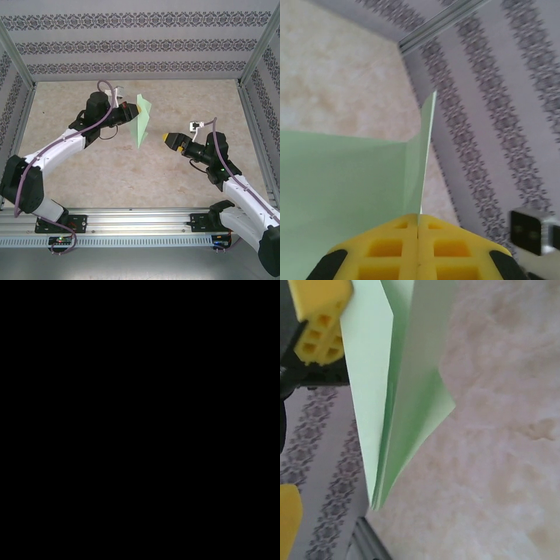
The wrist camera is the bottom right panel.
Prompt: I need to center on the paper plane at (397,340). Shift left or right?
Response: Left

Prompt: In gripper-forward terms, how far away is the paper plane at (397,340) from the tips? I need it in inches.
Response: 3.3 inches

